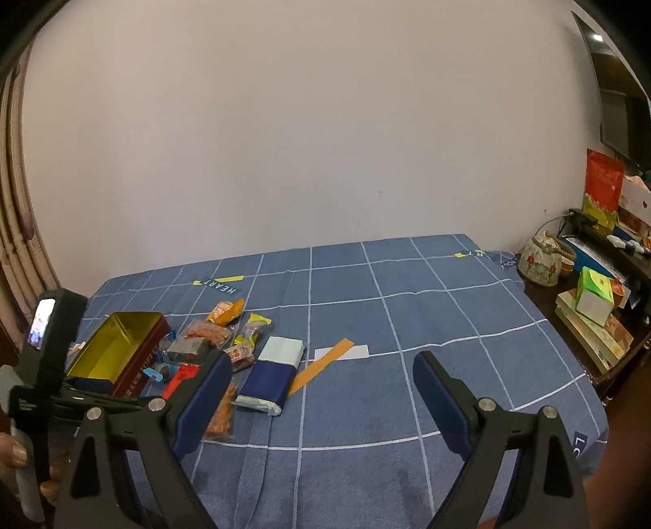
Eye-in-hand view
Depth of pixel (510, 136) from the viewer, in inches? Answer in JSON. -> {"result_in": 17.4}
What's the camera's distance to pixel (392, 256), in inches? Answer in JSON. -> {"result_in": 21.4}
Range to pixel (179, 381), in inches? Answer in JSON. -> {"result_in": 11.4}
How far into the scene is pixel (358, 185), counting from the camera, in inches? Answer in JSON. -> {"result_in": 21.8}
